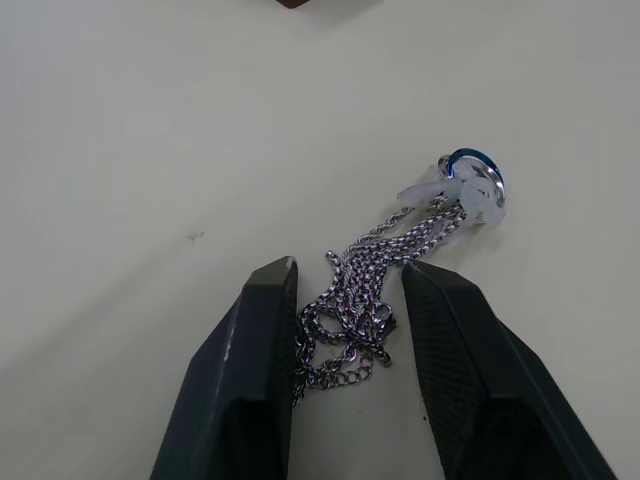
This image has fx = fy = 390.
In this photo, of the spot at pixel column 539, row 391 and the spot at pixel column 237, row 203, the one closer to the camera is the spot at pixel column 539, row 391.
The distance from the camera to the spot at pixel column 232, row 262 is 10.2 cm.
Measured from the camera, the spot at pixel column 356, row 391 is 9.0 cm away.
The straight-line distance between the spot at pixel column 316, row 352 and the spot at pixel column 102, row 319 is 5.3 cm.
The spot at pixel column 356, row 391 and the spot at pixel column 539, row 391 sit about 4.2 cm from each other.
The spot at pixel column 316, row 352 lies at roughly 9.3 cm from the camera.
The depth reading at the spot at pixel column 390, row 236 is 10.7 cm.
